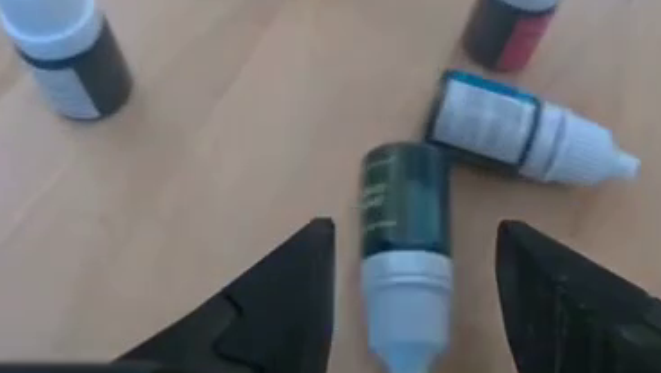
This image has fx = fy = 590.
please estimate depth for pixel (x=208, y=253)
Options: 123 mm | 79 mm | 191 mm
123 mm
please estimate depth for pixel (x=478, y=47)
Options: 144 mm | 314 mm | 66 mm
144 mm
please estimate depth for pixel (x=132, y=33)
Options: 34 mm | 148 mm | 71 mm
148 mm
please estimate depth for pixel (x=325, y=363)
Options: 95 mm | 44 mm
95 mm
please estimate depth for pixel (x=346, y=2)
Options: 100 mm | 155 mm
155 mm
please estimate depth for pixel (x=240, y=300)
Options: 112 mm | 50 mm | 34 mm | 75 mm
75 mm
